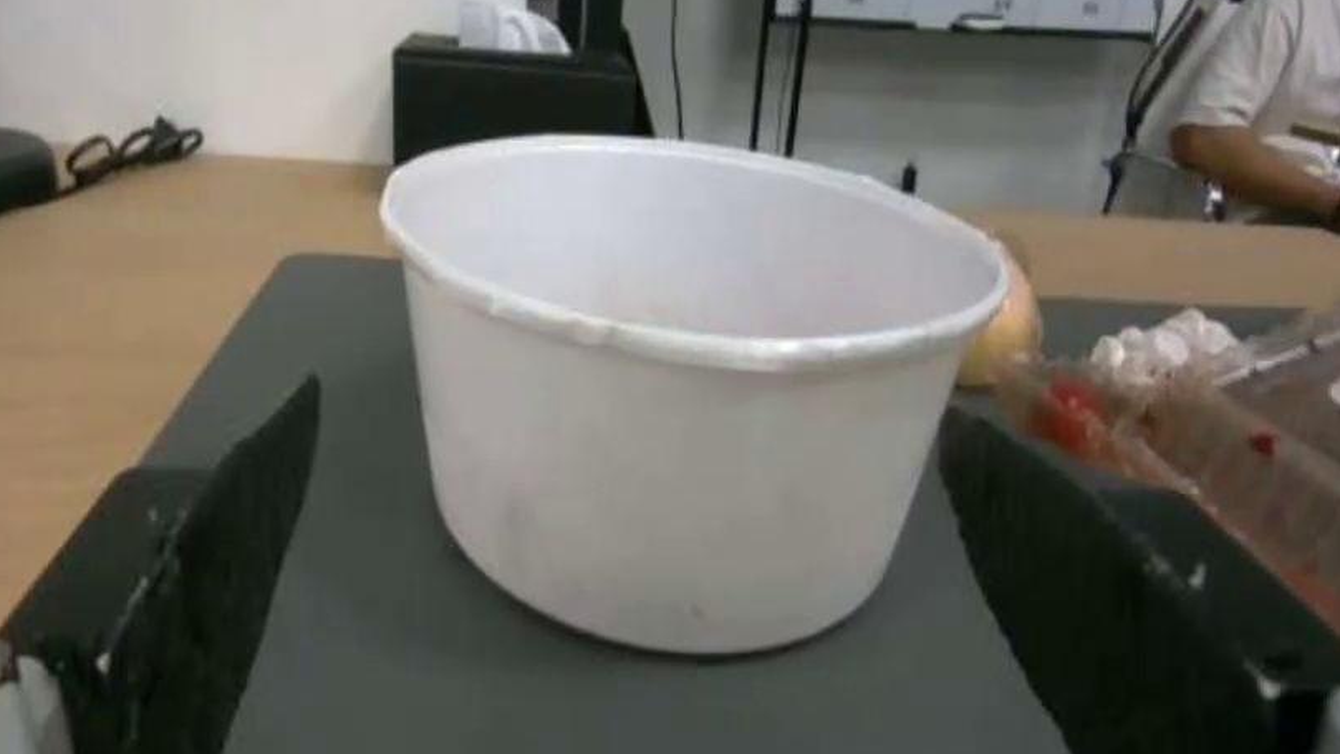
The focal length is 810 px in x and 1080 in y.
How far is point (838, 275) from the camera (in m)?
0.36
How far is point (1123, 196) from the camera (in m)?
1.97
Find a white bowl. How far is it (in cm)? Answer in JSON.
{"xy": [716, 363], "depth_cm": 21.8}
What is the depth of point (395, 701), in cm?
25.7
